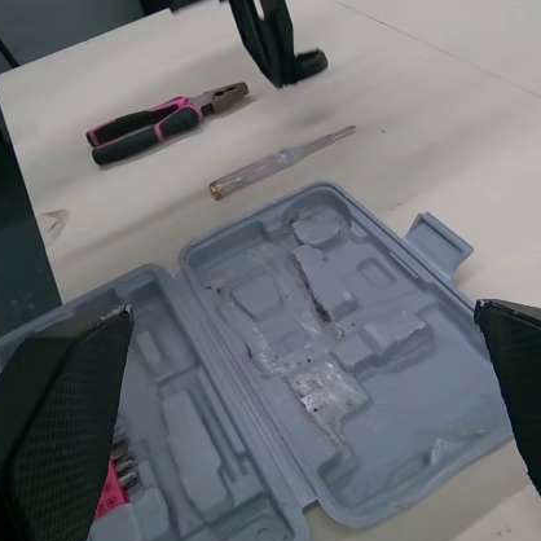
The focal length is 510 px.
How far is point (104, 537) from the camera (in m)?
0.221
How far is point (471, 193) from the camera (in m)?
0.356
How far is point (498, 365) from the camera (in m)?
0.095
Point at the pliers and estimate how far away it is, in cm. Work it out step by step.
Position in the image: (130, 133)
Edge pixels: (93, 150), (246, 84)
Apparent size = sqrt((246 - 93)**2 + (150 - 84)**2) = 167 px
Real size ~ 15.5 cm
Depth = focal length * real size / apparent size = 510 * 15.5 / 167 = 47.3 cm
